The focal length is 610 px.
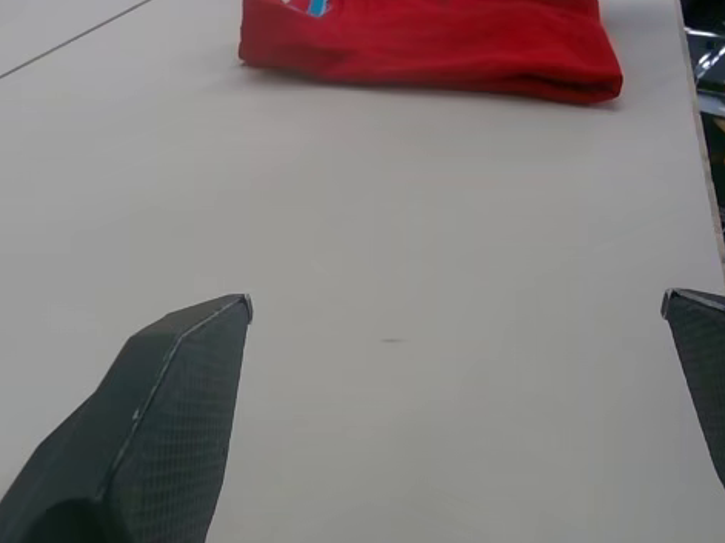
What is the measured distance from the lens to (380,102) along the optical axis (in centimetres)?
33.7

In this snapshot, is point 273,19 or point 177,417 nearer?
point 177,417

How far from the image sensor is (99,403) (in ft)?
0.213

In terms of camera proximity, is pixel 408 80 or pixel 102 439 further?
pixel 408 80

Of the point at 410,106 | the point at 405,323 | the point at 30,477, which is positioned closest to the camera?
the point at 30,477

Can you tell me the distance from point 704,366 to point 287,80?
1.038 feet

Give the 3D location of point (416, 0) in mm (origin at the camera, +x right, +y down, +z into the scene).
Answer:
(38, -191, 428)

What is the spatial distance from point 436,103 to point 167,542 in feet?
0.998

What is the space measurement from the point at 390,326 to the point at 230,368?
0.368ft

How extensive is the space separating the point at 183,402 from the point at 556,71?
313 mm

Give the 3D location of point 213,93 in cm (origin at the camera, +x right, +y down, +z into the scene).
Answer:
(-8.4, -10.1, 34.7)

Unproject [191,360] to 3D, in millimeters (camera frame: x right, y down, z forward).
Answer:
(-21, 11, 75)

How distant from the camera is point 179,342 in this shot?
7.3cm

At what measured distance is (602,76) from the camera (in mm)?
326

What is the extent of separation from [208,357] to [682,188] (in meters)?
0.261

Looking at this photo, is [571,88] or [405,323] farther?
[571,88]

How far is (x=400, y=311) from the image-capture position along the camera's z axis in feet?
0.670

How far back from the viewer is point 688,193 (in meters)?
0.273

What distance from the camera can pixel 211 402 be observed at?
81 millimetres

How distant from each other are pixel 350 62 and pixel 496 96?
0.087 meters

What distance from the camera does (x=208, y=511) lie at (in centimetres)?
7.9

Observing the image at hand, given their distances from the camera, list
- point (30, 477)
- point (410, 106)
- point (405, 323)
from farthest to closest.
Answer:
point (410, 106)
point (405, 323)
point (30, 477)

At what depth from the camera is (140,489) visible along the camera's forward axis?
6.2 centimetres
